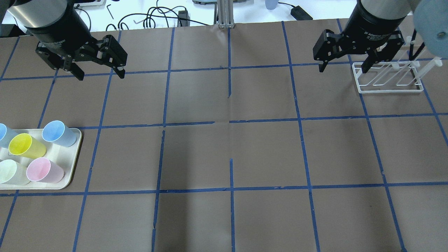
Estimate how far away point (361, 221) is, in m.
0.727
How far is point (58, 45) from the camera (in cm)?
39.5
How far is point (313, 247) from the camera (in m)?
0.704
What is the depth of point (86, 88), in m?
0.986
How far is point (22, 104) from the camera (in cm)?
96.8
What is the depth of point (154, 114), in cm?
91.1
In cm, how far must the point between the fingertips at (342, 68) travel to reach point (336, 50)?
7.1
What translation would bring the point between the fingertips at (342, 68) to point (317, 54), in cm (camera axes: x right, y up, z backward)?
-7.5, 1.6, 5.5
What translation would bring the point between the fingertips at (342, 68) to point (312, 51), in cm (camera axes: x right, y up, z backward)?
-8.3, 2.2, 4.7
